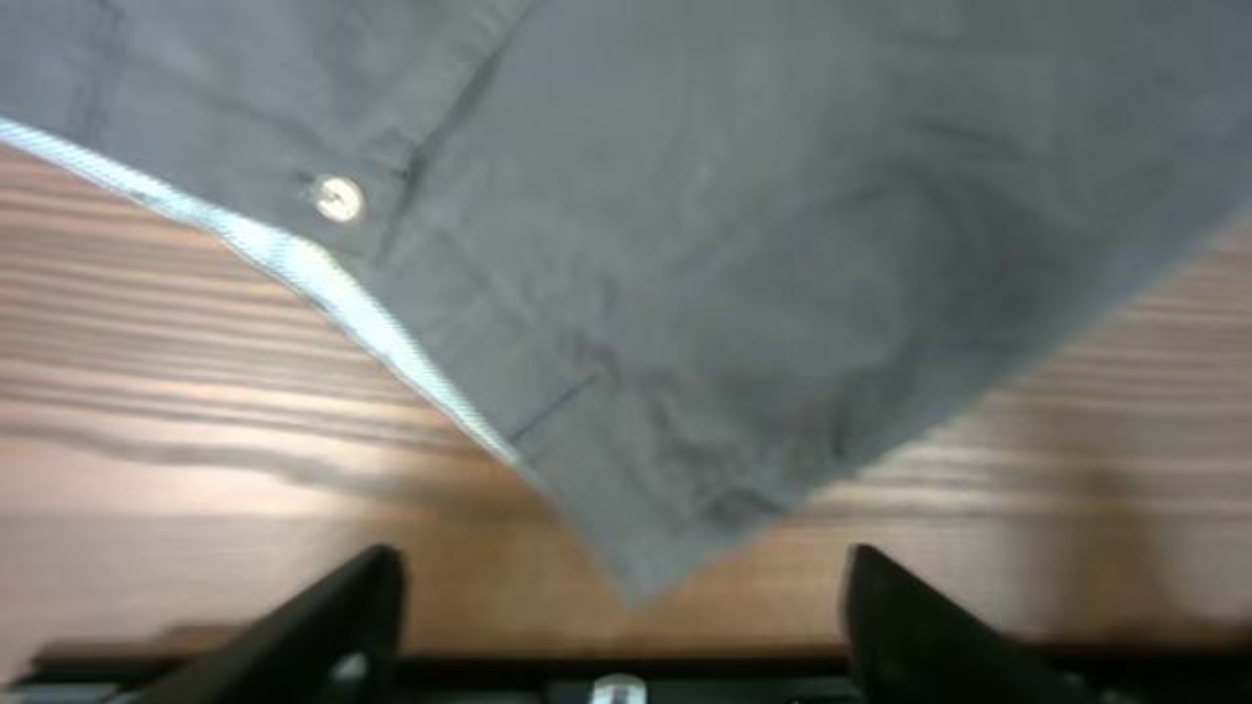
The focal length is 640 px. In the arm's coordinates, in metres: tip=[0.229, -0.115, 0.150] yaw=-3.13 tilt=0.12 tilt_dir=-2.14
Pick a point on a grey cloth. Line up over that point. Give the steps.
Grey cloth: at (750, 216)
Spot straight below the gripper: (597, 289)
Error right in the image ≈ 0.060 m
Error up in the image ≈ 0.029 m
Image right, in the arm's axes = (cos(yaw), sin(yaw)) = (cos(-3.13), sin(-3.13)) = (-1.000, -0.012)
Image up, in the arm's axes = (-sin(yaw), cos(yaw)) = (0.012, -1.000)
Move = error right × image right + error up × image up = 0.060 × (-1.000, -0.012) + 0.029 × (0.012, -1.000) = (-0.060, -0.030) m
Goal = tip + move = (0.229, -0.115) + (-0.060, -0.030) = (0.169, -0.145) m
Length of the move = √((-0.060)² + (-0.030)²) = 0.067 m
Already lined up (within 0.02 m)? 0.067 ≥ 0.02, so no
